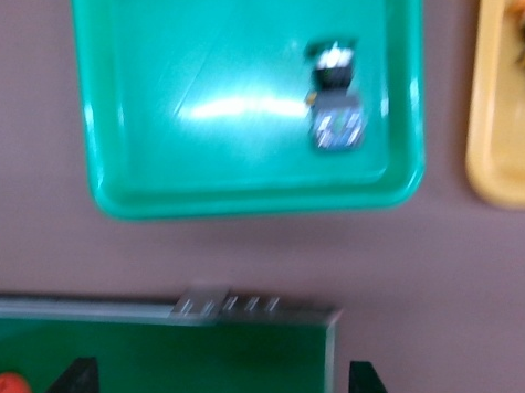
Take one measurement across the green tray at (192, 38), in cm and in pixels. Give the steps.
True size: about 25.1 cm
Edges: (81, 84), (421, 78)
Size in the image = sqrt((421 - 81)^2 + (84 - 78)^2) = 340 px
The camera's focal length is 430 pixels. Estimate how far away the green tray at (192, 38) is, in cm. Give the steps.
Distance from the camera = focal length * true size / size in the image = 430 * 25.1 / 340 = 31.7 cm
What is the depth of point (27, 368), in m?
0.300
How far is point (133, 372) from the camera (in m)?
0.296
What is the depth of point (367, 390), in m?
0.126
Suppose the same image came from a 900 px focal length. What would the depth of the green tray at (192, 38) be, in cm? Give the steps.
Distance from the camera = focal length * true size / size in the image = 900 * 25.1 / 340 = 66.4 cm
